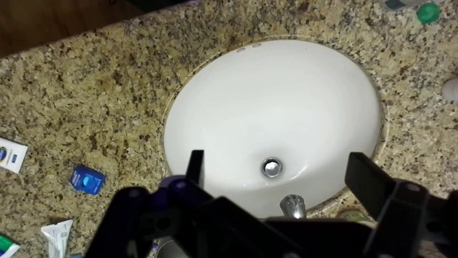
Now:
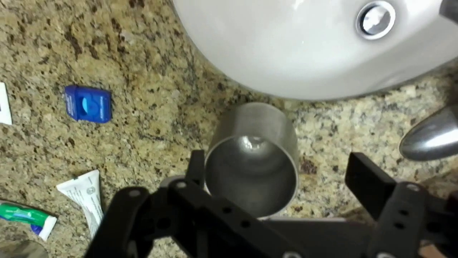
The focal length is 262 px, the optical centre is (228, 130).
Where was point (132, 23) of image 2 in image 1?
[137, 146]
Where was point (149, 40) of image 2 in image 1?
[143, 158]
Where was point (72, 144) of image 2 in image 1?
[60, 198]
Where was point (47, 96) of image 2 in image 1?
[57, 164]
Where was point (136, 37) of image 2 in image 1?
[136, 154]
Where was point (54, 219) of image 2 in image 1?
[17, 247]
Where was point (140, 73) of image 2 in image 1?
[130, 172]
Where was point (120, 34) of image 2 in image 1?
[126, 149]
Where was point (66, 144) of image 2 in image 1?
[56, 197]
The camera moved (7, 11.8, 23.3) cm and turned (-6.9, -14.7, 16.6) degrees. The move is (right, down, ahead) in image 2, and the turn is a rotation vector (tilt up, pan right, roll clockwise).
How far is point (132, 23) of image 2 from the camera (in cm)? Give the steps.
Match in image 1: (137, 146)
Lens distortion: small
Without the rotation = (137, 146) rotated by (6.9, 14.7, -16.6) degrees = (210, 129)
Disparity in y = 129 - 23 = 106 px
Pixels from centre = 129 - 130 = -1 px
Depth = (focal length * move down - pixels from centre * move ahead) / disparity = (262 * 11.8 - (-1) * 23.3) / 106 = (3091.6 - (-23.3)) / 106 = 3114.9 / 106 = 29.4 cm
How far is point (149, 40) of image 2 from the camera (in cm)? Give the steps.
Match in image 1: (143, 158)
Lens distortion: small
Without the rotation = (143, 158) rotated by (6.9, 14.7, -16.6) degrees = (219, 139)
Disparity in y = 139 - 40 = 99 px
Pixels from centre = 139 - 130 = 9 px
Depth = (focal length * move down - pixels from centre * move ahead) / disparity = (262 * 11.8 - 9 * 23.3) / 99 = (3091.6 - 209.7) / 99 = 2881.9 / 99 = 29.1 cm
